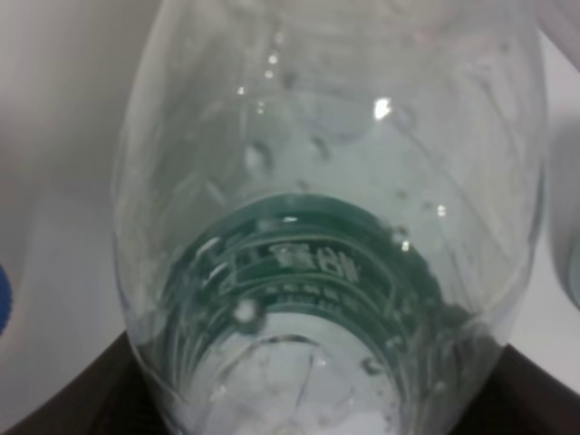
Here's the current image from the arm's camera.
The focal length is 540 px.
**Would you say the spot at pixel x=549, y=204 or the spot at pixel x=104, y=312 is farther from the camera?**
spot at pixel x=549, y=204

**Please identify which of the spot at pixel x=564, y=50 and the spot at pixel x=75, y=145 is nearest the camera.**
spot at pixel x=75, y=145

**Let me know the depth of the spot at pixel x=77, y=49. Answer in millimetres.**
281

**depth from camera for the spot at pixel x=114, y=76
Answer in millimetres.**
282

**Say how far the spot at pixel x=564, y=50 is from the spot at pixel x=104, y=312. Answer in millimetres.**
332

